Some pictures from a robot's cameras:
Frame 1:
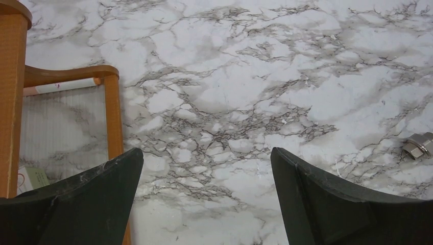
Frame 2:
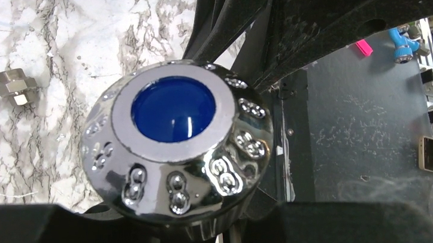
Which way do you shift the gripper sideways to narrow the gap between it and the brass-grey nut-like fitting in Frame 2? left
